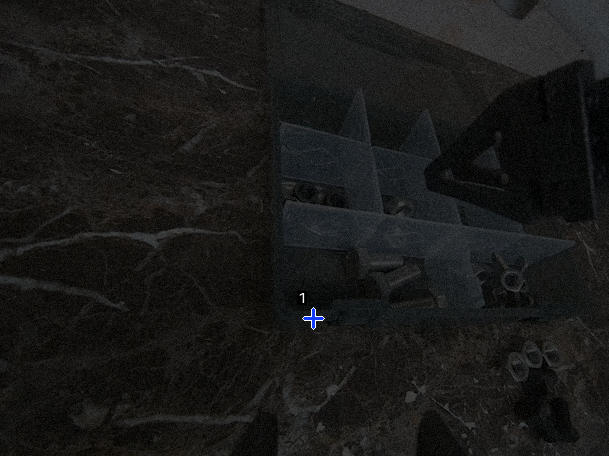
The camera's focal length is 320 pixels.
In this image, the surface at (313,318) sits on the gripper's left.
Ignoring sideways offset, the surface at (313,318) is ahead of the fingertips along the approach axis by 0.093 meters.
